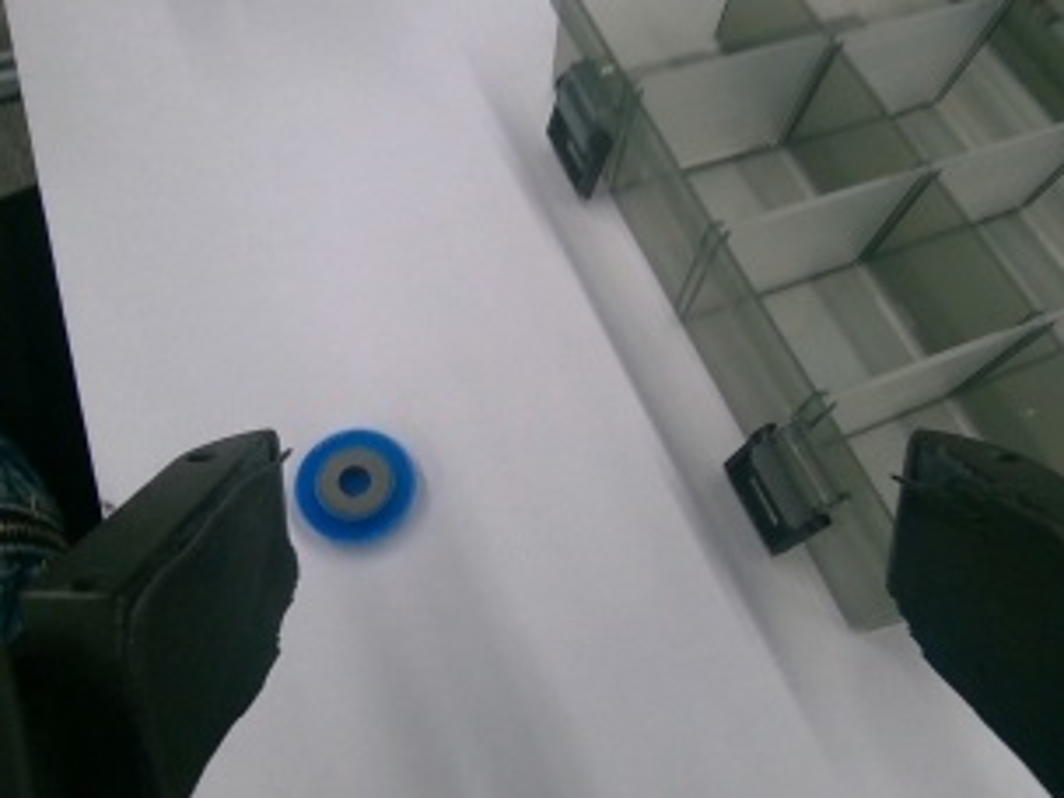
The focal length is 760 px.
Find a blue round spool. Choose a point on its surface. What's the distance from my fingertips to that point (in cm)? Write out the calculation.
Where the fingertips would meet: at (580, 464), depth ≈ 11.2 cm
Blue round spool: at (355, 481), depth ≈ 18.7 cm
Ahead = object depth - fingertip depth = 18.7 - 11.2 = 7.5 cm
Right of the fingertips ≈ -4.9 cm
Down from the fingertips ≈ 0.9 cm
Straight-line distance = √(ahead² + right² + down²) = √(7.5² + (-4.9)² + 0.9²) = 9.0 cm
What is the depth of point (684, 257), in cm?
20.0
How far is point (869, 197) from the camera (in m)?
0.195
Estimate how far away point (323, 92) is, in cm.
24.5
